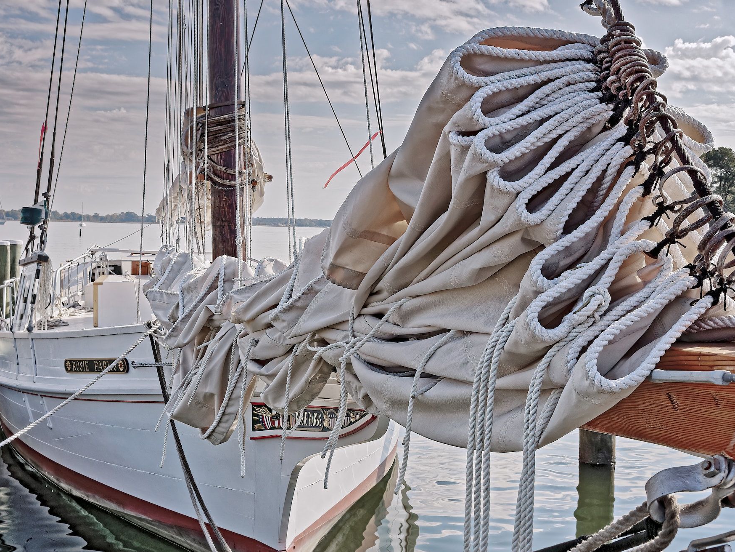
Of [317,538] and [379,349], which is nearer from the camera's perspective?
[379,349]

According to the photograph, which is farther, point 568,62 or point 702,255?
point 568,62

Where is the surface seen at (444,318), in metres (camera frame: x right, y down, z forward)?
(0.21, 0.12, 1.88)

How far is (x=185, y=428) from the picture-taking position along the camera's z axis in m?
4.64

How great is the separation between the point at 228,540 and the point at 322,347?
9.41 feet

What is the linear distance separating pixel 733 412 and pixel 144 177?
5.97m

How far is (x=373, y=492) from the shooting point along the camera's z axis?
263 inches

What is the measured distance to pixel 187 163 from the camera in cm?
552

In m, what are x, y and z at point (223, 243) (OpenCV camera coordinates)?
(-1.10, -0.25, 5.14)

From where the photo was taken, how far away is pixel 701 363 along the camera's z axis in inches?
52.7

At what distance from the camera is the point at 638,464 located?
761 centimetres

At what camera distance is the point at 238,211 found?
417 centimetres

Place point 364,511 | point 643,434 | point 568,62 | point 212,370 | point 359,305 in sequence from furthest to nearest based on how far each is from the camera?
point 364,511, point 212,370, point 359,305, point 568,62, point 643,434

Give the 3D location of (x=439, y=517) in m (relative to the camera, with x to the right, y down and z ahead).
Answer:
(0.64, 2.14, 6.00)

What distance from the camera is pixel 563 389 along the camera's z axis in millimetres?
1469

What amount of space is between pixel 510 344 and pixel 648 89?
706 millimetres

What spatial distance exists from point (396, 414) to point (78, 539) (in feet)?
15.0

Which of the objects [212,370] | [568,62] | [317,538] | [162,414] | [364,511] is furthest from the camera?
[364,511]

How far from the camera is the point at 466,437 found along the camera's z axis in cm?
177

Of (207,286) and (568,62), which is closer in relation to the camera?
(568,62)

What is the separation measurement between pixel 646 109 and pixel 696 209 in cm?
27

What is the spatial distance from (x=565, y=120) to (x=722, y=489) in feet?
3.02

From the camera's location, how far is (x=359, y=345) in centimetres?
213
